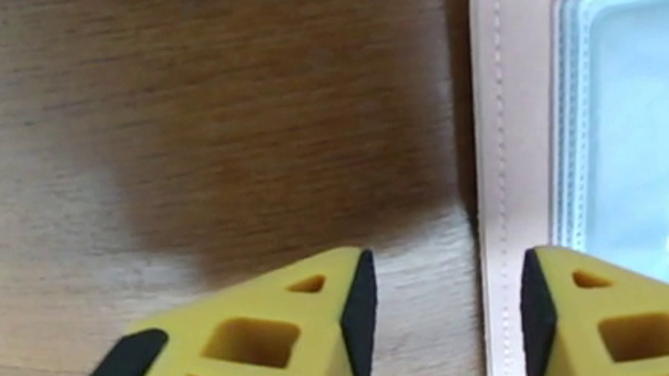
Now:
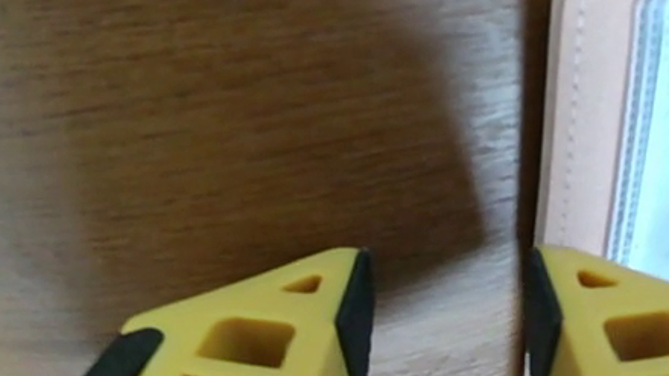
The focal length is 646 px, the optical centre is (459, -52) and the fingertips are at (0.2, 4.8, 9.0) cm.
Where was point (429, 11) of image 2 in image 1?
[356, 15]
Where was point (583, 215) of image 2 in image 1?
[523, 201]
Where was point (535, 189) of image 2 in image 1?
[474, 177]
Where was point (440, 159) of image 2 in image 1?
[380, 147]
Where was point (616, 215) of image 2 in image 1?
[556, 204]
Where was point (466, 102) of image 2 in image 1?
[400, 97]
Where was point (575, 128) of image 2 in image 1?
[503, 121]
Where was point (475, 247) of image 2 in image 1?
[423, 229]
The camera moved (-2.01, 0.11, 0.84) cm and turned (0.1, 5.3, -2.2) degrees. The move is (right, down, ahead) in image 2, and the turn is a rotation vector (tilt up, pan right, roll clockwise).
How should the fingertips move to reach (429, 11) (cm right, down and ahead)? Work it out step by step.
Match in image 1: (356, 15)
Lens distortion: small
Without the rotation = (356, 15) rotated by (-0.1, -5.3, 2.2) degrees = (291, 12)
Disparity in x = 291 − 429 = -138 px
Pixels from centre = 291 − 459 = -168 px
Depth = (focal length × move right − pixels from centre × move ahead) / disparity = (646 × (-2.01) − (-168) × 0.84) / (-138) = (-1298.46 − (-141.12)) / (-138) = -1157.34 / (-138) = 8.4 cm
Right of the camera = (x − centre x) × depth / focal length = (429 − 459) × 8.4 / 646 = -0.4 cm
Down from the camera = (y − centre y) × depth / focal length = (11 − (-52)) × 8.4 / 646 = 0.8 cm
Offset = (right, down, depth) − fingertips = (-0.4, 0.8, 8.4) − (0.2, 4.8, 9.0) = (-0.6, -4.0, -0.6) cm
Between the fingers? no
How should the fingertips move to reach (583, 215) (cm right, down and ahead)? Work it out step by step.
Match in image 1: (523, 201)
Lens distortion: small
Without the rotation = (523, 201) rotated by (-0.1, -5.3, 2.2) degrees = (453, 202)
Disparity in x = 453 − 583 = -130 px
Pixels from centre = 453 − 459 = -6 px
Depth = (focal length × move right − pixels from centre × move ahead) / disparity = (646 × (-2.01) − (-6) × 0.84) / (-130) = (-1298.46 − (-5.04)) / (-130) = -1293.42 / (-130) = 9.9 cm
Right of the camera ≈ 2.1 cm
Down from the camera ≈ 4.4 cm
Offset = (right, down, depth) − fingertips = (2.1, 4.4, 9.9) − (0.2, 4.8, 9.0) = (1.9, -0.4, 0.9) cm
Between the fingers? maybe
